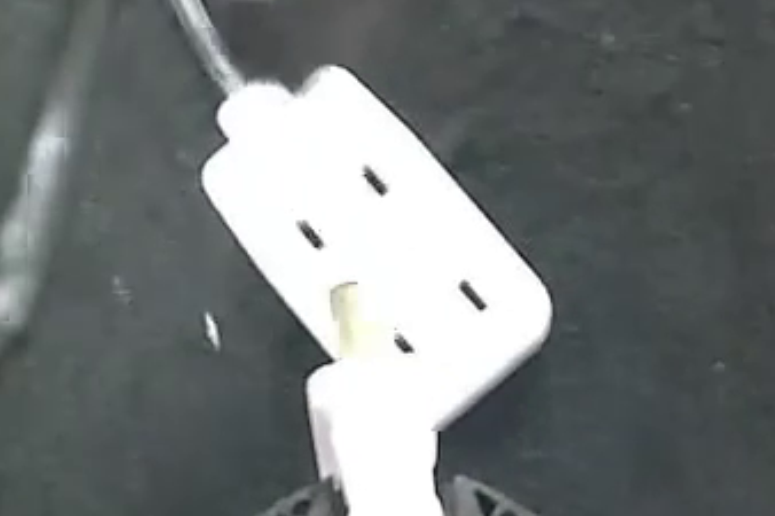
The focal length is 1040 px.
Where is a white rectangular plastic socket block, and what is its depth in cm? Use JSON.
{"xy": [326, 189], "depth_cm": 15.2}
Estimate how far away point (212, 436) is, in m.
0.17
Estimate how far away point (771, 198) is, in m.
0.17
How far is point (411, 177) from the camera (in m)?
0.15
